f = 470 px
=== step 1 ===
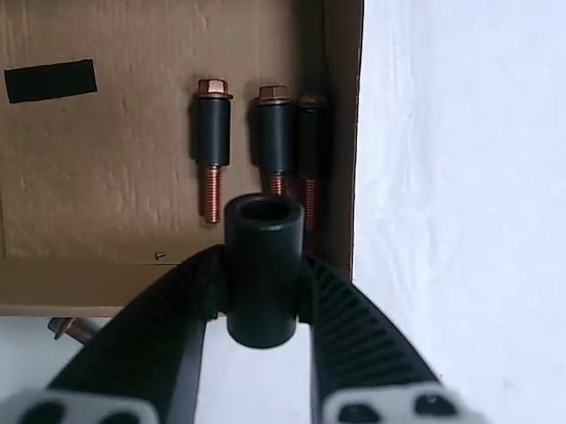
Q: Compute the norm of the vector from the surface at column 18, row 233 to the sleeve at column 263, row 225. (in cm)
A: About 19.4 cm
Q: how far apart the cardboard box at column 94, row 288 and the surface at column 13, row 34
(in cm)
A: About 14.0 cm
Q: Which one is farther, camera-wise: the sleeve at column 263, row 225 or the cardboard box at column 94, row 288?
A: The cardboard box
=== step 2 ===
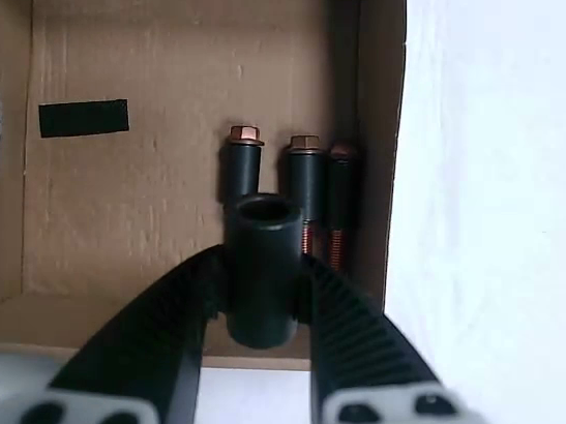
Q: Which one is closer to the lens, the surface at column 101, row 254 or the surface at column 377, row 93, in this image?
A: The surface at column 377, row 93
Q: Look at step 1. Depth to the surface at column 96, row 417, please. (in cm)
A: About 7.4 cm
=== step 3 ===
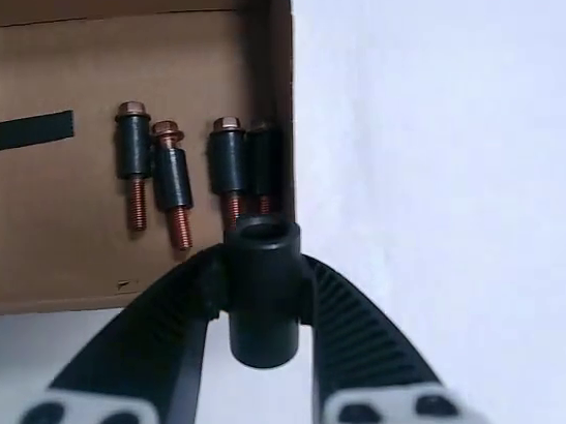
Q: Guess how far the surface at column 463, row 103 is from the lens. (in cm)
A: About 27.2 cm
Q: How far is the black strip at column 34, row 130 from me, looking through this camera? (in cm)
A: About 27.4 cm
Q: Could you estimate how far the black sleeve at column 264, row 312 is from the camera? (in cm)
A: About 12.7 cm
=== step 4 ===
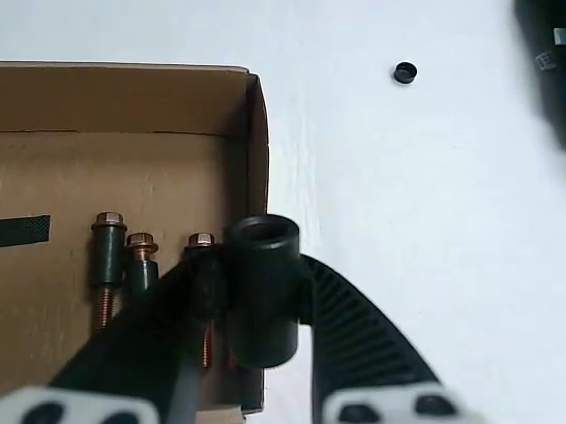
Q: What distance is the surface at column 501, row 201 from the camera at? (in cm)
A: About 30.5 cm
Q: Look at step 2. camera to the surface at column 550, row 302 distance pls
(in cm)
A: About 24.8 cm
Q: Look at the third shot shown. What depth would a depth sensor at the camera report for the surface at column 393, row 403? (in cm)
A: About 8.0 cm
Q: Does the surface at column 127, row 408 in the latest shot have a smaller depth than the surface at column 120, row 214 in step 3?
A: Yep
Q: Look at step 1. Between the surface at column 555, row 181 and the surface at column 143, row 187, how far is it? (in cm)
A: About 21.7 cm
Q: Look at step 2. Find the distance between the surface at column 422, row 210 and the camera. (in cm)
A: About 24.7 cm
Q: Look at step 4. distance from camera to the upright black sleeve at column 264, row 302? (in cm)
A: About 12.7 cm
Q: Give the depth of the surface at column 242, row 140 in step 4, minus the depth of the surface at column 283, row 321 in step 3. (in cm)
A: 18.1 cm
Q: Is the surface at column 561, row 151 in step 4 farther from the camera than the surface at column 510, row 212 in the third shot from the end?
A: Yep
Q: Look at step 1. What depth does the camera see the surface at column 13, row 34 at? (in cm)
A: About 24.0 cm
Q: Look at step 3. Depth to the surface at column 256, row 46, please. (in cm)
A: About 27.8 cm
